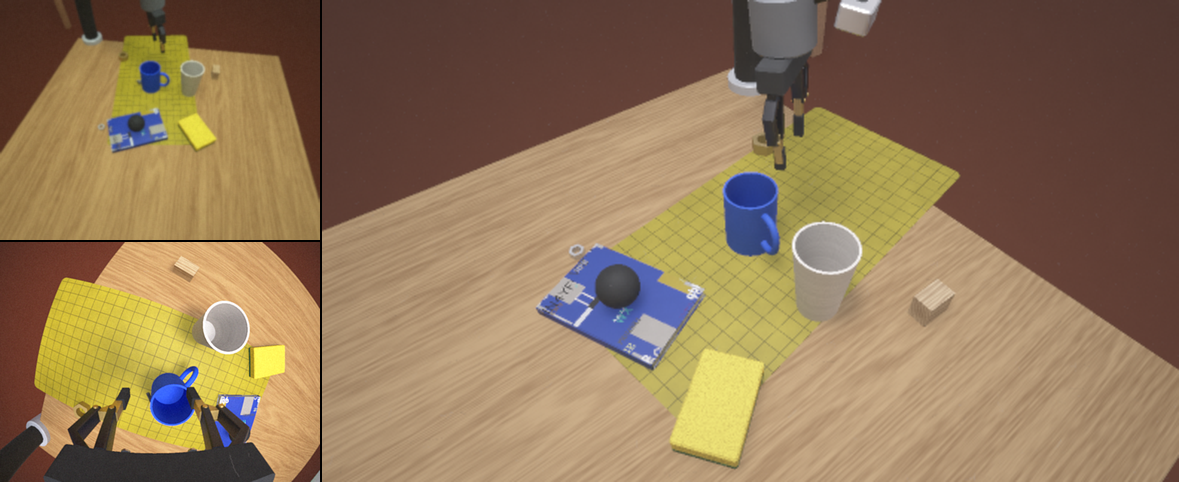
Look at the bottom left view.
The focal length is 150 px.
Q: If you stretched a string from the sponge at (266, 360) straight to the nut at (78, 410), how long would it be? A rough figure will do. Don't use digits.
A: forty-six centimetres
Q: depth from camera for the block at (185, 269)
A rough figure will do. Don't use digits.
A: twenty-six centimetres
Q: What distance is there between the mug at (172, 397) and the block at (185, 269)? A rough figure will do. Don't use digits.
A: twenty-seven centimetres
